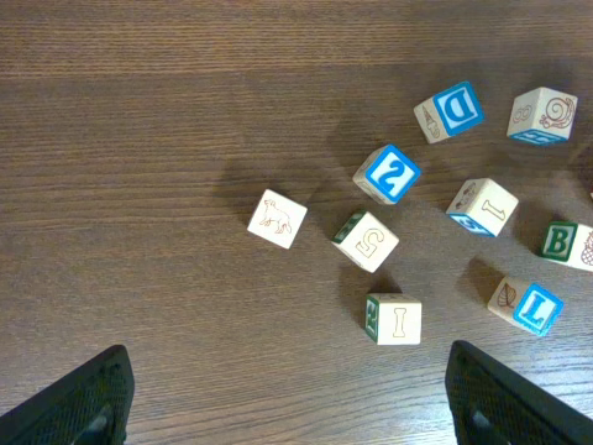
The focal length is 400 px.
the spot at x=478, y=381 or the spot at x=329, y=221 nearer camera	The spot at x=478, y=381.
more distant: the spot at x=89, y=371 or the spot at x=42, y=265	The spot at x=42, y=265.
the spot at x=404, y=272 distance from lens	307 mm.
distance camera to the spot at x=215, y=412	292 mm.
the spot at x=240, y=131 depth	289 mm.
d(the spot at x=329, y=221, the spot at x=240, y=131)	92 mm.
